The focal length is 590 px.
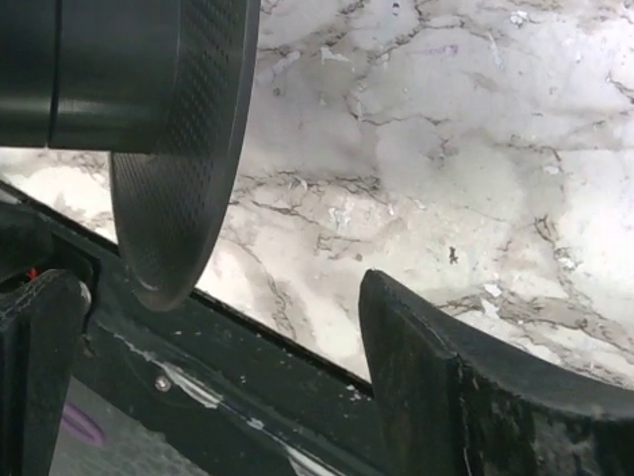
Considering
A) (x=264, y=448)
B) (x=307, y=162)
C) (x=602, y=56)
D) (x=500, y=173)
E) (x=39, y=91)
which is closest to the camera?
(x=39, y=91)

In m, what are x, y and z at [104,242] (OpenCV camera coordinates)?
(-0.166, 0.004, 0.443)

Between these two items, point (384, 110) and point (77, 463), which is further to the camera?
point (77, 463)

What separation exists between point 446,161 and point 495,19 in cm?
7.3

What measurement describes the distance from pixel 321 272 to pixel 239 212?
6.7cm

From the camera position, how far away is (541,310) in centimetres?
31.1

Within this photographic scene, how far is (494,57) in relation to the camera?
29.7cm

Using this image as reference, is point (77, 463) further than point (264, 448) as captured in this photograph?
Yes

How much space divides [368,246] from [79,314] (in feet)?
0.73

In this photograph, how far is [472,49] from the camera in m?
0.30

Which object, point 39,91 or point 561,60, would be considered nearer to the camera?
point 39,91

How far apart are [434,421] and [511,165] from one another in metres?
0.23

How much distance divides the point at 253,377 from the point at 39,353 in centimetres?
29.5

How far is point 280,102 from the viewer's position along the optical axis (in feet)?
1.16

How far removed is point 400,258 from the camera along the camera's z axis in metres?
0.34

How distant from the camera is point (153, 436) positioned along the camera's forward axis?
17.79 inches

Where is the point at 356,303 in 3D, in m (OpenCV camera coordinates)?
(0.022, 0.038, 0.356)

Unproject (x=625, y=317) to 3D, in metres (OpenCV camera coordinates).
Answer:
(0.142, 0.036, 0.295)

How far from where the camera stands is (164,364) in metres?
0.43

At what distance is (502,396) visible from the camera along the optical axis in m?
0.07

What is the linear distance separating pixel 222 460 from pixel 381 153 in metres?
0.25

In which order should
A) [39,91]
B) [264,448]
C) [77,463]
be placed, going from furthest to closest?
[77,463] → [264,448] → [39,91]

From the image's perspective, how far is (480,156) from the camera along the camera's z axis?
12.16 inches
